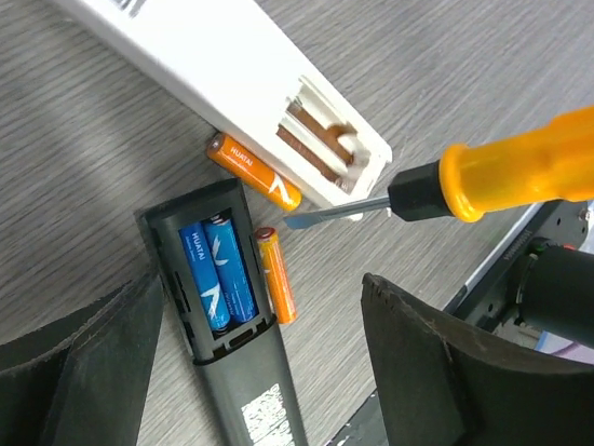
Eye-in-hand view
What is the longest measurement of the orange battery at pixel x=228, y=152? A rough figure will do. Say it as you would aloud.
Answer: Four centimetres.
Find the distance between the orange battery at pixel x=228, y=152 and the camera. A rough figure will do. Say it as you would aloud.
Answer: Fifteen centimetres.
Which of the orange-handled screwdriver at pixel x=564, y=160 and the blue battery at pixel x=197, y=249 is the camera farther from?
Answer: The blue battery.
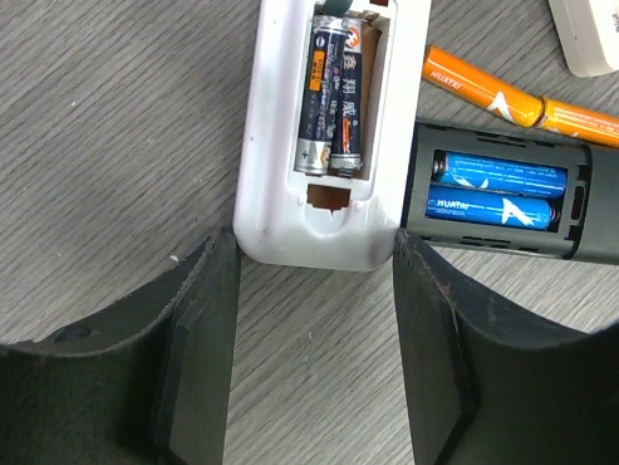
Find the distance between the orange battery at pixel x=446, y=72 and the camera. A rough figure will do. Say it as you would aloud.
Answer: Fifteen centimetres.
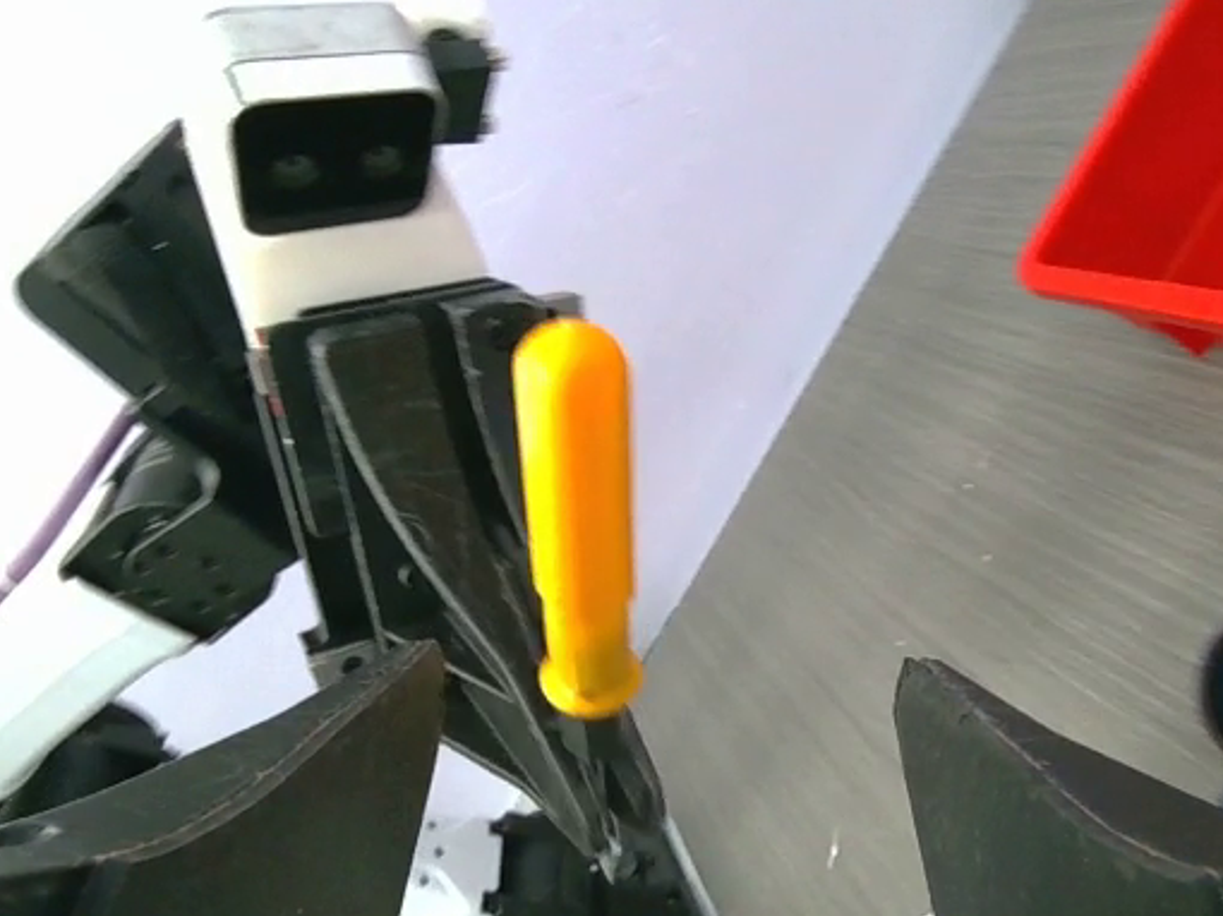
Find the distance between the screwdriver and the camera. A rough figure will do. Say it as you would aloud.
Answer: Fourteen centimetres.
